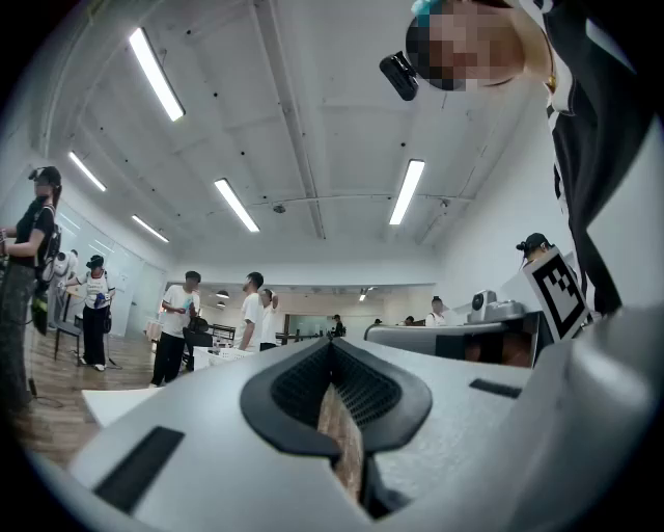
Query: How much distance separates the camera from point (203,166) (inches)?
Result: about 88.4in
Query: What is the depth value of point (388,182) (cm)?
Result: about 254.5cm
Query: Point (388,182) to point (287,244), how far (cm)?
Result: about 281.9cm
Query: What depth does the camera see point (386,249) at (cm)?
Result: about 377.1cm
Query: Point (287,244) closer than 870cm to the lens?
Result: yes
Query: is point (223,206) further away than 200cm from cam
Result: yes
